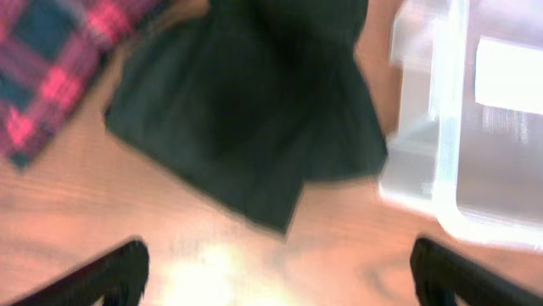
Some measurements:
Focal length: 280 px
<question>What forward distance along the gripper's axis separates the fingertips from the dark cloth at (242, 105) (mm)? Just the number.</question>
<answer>193</answer>
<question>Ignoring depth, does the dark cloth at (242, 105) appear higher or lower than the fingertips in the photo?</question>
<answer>higher</answer>
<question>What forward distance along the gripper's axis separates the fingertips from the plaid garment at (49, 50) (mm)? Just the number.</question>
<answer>195</answer>
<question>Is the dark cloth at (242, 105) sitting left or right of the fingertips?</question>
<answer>left</answer>
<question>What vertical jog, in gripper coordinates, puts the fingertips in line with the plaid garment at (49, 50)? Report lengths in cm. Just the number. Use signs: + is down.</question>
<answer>-4.7</answer>
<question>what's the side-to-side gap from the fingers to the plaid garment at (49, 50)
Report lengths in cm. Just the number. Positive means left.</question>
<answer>20.5</answer>
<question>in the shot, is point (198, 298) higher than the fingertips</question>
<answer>no</answer>
